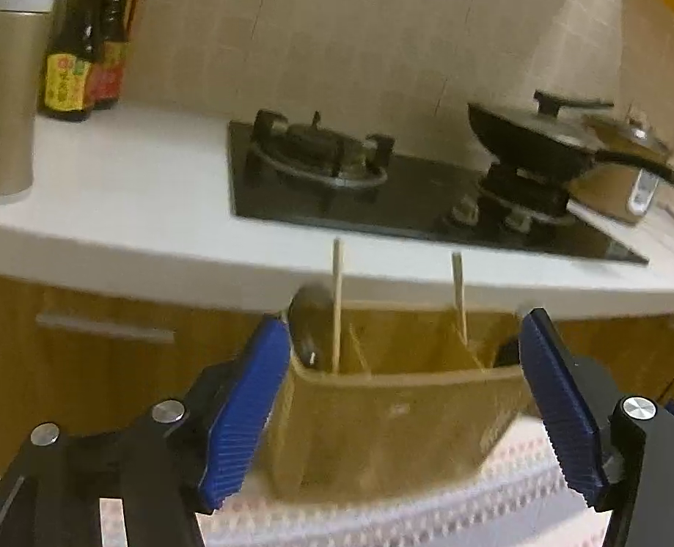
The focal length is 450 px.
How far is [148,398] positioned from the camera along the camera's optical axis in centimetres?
44.7

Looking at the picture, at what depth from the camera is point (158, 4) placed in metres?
0.70

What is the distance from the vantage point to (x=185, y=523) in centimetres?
5.9

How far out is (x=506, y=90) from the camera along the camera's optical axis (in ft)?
3.16

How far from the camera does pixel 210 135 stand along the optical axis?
68.0 centimetres

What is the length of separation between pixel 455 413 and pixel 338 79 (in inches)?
30.40

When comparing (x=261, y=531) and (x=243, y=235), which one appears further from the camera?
(x=243, y=235)

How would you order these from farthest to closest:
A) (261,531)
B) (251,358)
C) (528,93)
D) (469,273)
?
(528,93) > (469,273) > (261,531) > (251,358)

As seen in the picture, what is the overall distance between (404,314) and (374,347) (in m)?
0.03

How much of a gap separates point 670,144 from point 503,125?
1014 millimetres

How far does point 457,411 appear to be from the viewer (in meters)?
0.28

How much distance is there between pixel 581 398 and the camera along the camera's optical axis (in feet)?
0.24

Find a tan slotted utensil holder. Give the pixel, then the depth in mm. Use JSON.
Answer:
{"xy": [391, 427], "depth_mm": 269}

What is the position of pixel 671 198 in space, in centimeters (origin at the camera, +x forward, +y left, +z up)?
(120.2, -112.3, 22.2)

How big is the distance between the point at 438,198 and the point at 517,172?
0.706ft

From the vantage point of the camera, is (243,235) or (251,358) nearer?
(251,358)

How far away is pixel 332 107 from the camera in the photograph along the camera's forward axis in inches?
35.29

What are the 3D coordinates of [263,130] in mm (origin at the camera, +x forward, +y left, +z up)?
(638, 112, 208)
